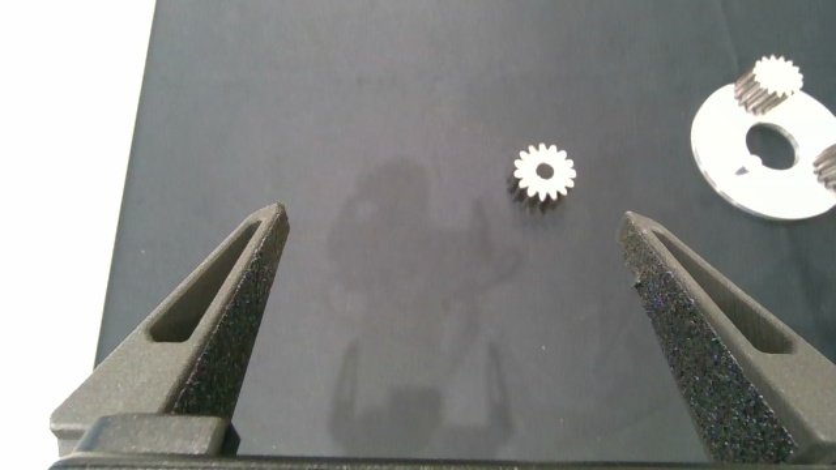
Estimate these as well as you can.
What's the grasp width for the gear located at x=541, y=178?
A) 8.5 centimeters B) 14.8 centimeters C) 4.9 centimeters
C
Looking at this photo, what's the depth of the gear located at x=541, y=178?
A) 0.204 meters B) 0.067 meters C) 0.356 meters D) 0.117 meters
C
